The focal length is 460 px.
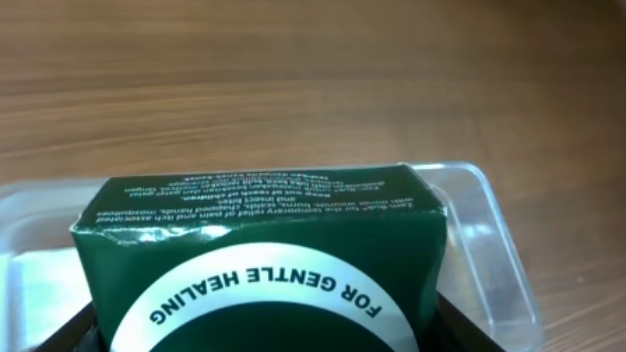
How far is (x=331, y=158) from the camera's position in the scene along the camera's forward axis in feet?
1.321

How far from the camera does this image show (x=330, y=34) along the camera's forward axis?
0.459m

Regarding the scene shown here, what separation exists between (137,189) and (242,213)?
20 millimetres

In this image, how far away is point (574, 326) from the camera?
45.1 cm

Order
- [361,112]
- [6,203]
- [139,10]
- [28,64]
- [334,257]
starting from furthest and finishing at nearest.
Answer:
[361,112], [139,10], [28,64], [6,203], [334,257]

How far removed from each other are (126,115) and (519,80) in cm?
45.9

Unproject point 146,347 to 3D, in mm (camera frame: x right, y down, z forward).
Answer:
(-27, 27, 71)

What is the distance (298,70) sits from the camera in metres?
0.424

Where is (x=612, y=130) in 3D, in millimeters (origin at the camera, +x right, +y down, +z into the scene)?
(381, -59, 608)

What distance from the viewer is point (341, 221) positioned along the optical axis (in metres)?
0.069

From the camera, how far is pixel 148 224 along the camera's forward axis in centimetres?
6.6

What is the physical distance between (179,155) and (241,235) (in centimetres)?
29.1

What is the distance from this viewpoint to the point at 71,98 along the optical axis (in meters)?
0.321

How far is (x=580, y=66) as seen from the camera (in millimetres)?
637

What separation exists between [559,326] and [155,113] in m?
0.408

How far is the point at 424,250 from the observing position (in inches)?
2.84

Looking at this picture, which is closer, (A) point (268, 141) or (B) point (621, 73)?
(A) point (268, 141)

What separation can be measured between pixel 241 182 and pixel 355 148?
344 mm

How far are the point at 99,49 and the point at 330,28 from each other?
22.8 centimetres

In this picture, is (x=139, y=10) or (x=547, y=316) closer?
(x=139, y=10)

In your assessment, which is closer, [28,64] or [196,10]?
[28,64]

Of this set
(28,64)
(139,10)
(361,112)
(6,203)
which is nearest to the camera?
(6,203)

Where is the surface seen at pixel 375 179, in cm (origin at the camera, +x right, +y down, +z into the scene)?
(1.1, 0.1, 8.0)
